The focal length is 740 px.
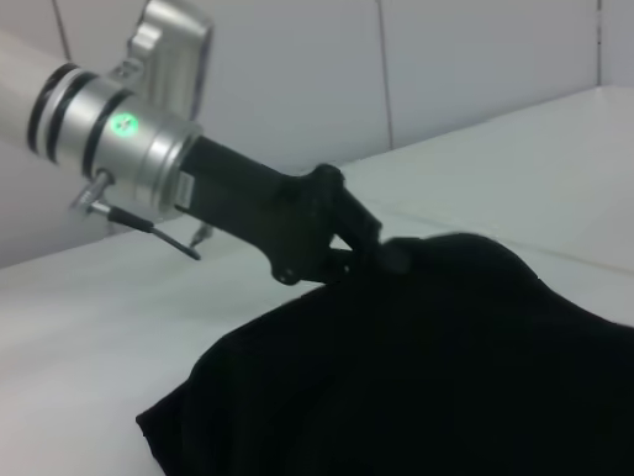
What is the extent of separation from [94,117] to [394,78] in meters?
0.66

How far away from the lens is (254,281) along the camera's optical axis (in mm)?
650

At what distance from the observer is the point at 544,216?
2.246ft

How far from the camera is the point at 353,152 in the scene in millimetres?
1043

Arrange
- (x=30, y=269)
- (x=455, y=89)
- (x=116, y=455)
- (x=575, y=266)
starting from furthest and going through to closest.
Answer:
(x=455, y=89), (x=30, y=269), (x=575, y=266), (x=116, y=455)

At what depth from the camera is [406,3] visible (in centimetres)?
102.0

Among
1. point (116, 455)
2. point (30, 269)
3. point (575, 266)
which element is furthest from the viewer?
point (30, 269)

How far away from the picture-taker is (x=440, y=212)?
0.75m

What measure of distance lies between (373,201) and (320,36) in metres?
0.27

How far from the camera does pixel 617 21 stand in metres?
1.18

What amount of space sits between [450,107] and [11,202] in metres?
0.62

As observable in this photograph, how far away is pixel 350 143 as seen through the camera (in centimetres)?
103.7

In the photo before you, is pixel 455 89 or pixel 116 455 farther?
pixel 455 89

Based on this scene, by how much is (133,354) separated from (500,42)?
0.79 meters

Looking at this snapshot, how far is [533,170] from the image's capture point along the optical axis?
83.5 cm

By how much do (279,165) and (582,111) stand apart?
1.476 ft

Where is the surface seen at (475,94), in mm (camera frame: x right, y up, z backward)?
(235, 213, -1121)

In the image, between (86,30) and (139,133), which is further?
(86,30)

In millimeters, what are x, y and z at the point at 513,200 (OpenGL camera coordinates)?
(195, 37, -747)

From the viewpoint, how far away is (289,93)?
970mm

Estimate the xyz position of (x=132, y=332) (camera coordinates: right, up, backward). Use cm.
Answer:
(-14.5, -7.4, -58.5)

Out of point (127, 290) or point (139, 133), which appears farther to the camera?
point (127, 290)

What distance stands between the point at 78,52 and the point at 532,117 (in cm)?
63.7
